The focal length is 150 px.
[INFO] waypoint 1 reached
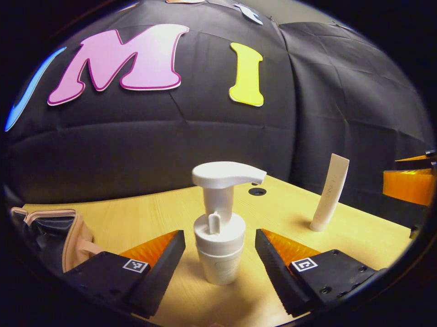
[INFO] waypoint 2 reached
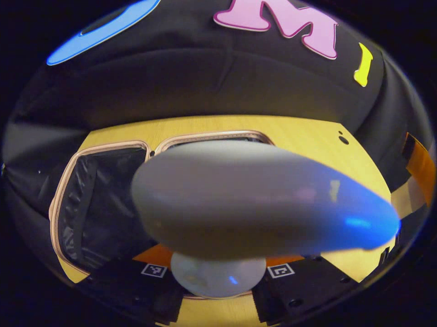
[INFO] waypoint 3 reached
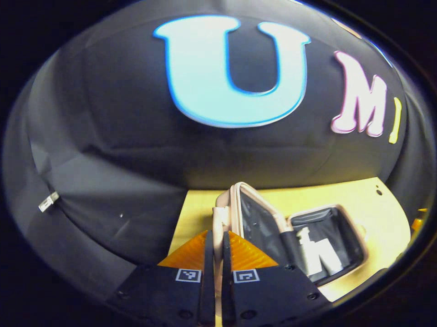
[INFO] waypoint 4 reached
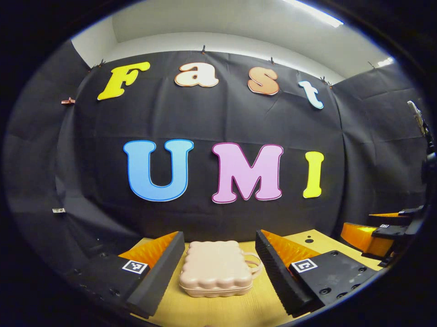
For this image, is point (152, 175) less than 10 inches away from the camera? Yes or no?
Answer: no
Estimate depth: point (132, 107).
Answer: ~23.8 inches
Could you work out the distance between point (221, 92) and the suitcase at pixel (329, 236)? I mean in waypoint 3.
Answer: ~21.6 inches
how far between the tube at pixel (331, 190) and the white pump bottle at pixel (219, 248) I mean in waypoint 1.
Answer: ~9.2 inches
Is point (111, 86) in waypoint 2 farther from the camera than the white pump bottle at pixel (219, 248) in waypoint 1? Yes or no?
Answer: yes
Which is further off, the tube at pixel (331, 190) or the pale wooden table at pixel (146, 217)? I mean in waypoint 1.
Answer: the pale wooden table
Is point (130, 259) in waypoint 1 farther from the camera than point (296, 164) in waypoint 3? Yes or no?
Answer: no
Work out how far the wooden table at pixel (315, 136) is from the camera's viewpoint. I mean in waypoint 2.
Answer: ~16.9 inches
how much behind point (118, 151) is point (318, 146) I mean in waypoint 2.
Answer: ~5.2 inches
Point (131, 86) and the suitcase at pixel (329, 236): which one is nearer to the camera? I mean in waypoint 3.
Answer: point (131, 86)
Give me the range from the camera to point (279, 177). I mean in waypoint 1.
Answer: ~24.8 inches
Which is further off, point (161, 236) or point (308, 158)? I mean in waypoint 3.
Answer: point (161, 236)
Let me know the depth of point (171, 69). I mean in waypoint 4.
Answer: ~25.3 inches
